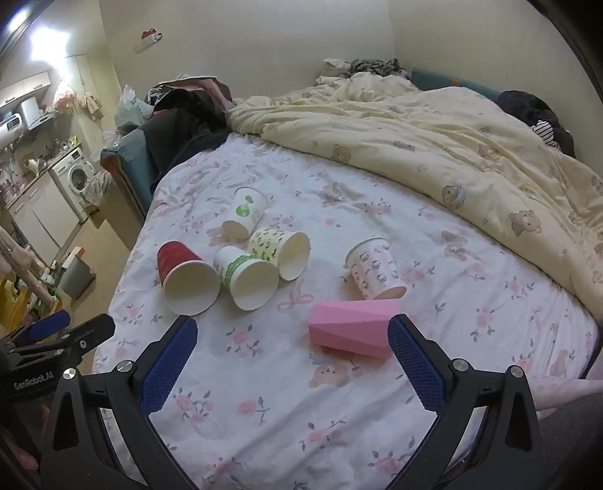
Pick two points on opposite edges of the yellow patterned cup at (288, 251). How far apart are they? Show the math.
Physical span ≈ 8.8 cm
Opposite edges: (259, 229), (305, 265)
Span in pixels = √((305 − 259)² + (265 − 229)²) = 58 px
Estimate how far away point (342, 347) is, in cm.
23.7
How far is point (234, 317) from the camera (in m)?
0.309
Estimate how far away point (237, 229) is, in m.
0.403
